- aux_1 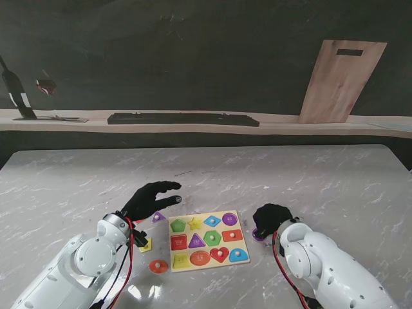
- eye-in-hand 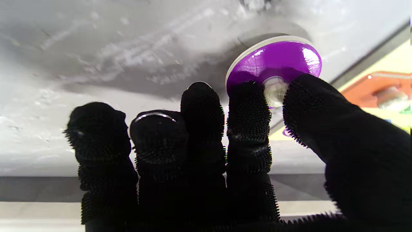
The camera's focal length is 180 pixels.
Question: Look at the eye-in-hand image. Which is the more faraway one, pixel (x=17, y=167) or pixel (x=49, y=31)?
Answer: pixel (x=17, y=167)

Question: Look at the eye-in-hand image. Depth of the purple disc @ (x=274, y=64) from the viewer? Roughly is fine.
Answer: 3 inches

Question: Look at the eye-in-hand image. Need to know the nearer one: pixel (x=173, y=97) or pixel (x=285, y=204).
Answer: pixel (x=173, y=97)

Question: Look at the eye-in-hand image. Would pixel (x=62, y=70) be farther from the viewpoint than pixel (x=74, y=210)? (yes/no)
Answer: no

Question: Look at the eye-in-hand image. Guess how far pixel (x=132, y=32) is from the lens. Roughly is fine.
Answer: 3 inches

